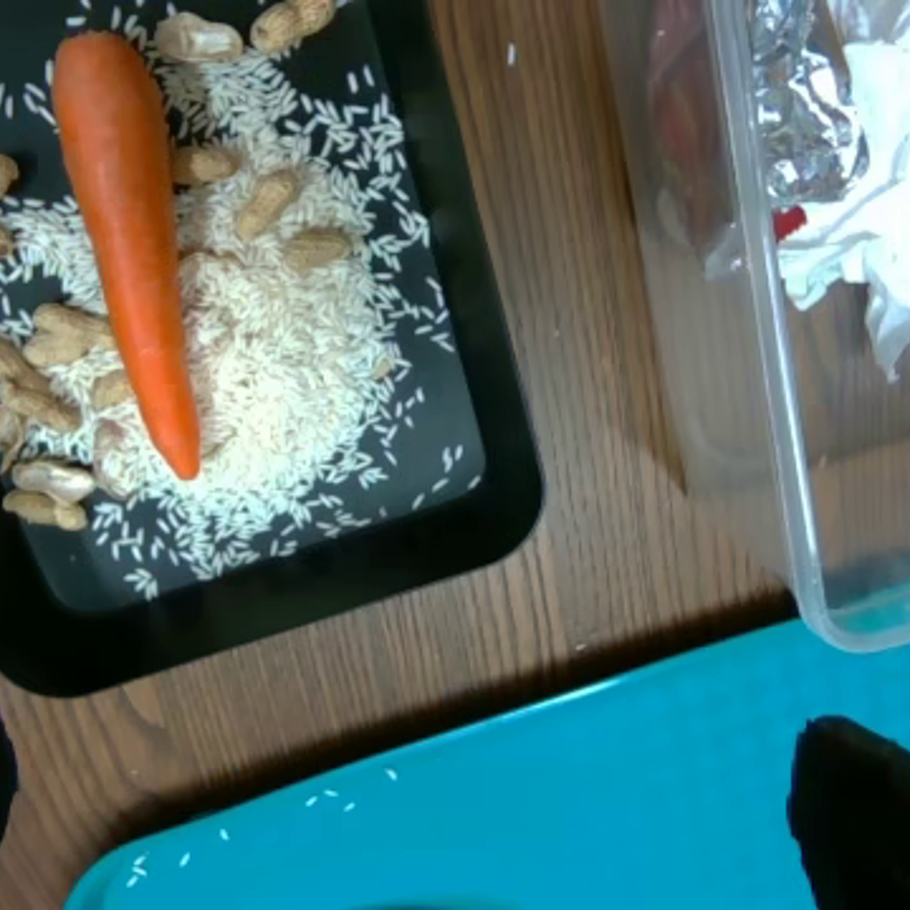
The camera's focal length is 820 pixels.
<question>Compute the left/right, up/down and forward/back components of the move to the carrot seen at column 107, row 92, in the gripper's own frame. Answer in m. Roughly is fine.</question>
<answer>Using the gripper's own axes, the move from the fingertips to the carrot seen at column 107, row 92 is 0.08 m to the left, 0.06 m up and 0.18 m forward.</answer>
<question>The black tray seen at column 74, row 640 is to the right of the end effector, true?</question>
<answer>Nope.</answer>
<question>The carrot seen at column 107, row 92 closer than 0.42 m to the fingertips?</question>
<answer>Yep.</answer>
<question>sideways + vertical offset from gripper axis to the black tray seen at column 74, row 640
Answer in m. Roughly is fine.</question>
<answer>You'd move 0.12 m to the left and 0.11 m down.</answer>
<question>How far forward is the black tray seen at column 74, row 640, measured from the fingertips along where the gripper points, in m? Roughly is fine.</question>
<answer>0.16 m from the fingertips.</answer>
